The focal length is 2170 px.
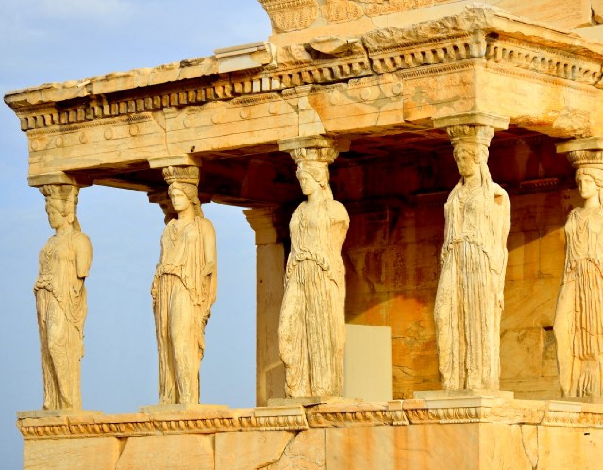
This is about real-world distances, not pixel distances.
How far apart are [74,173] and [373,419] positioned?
14.6 ft

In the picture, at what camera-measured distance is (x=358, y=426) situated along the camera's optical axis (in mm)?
18062

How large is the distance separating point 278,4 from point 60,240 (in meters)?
3.28

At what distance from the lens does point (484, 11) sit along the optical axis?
57.5ft

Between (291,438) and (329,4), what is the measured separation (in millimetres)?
4763

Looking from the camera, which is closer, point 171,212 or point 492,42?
point 492,42

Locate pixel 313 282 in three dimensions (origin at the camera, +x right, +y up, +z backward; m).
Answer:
(0.10, -0.41, -18.64)

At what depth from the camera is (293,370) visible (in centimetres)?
1870

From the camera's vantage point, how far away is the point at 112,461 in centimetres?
1981

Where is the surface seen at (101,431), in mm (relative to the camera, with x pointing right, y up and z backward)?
(-1840, -1805, -19922)

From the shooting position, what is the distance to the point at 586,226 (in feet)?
62.1

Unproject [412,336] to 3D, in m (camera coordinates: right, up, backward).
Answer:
(1.10, -1.00, -21.52)

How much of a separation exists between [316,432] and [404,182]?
13.8ft

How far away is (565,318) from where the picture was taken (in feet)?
62.4

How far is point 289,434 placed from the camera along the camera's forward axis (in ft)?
60.9

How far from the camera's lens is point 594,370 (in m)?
18.9

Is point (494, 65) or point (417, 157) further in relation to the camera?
point (417, 157)

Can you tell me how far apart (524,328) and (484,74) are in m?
3.74

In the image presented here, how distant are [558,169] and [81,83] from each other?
15.0ft

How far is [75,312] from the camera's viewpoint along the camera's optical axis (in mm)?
20578
